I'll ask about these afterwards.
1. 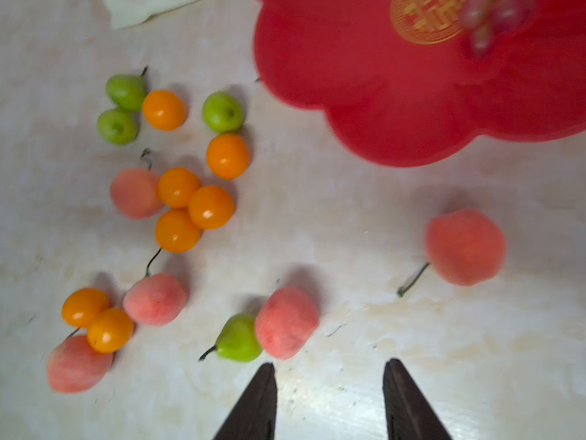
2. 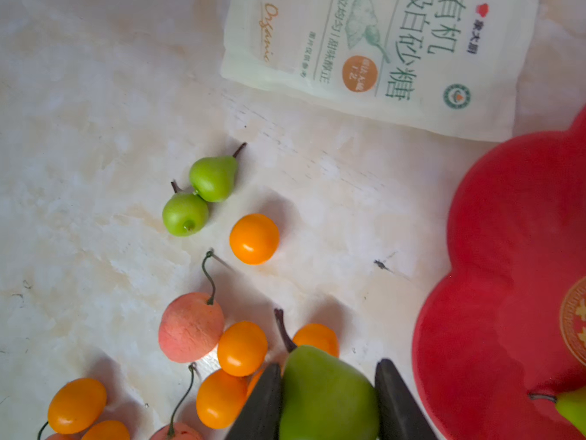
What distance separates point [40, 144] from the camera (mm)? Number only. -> 282
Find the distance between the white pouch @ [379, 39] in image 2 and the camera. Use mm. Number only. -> 197
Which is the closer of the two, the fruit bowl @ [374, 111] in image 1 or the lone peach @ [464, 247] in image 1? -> lone peach
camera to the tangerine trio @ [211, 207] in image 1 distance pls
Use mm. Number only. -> 229
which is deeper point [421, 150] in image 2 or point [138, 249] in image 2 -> point [138, 249] in image 2
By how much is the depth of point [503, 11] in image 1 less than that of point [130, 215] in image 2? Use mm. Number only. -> 103
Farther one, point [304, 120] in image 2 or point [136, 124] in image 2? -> point [136, 124] in image 2
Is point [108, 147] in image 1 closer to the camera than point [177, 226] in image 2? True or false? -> false
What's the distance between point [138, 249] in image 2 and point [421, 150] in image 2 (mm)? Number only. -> 230
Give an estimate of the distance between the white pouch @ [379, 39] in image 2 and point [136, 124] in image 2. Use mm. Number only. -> 202
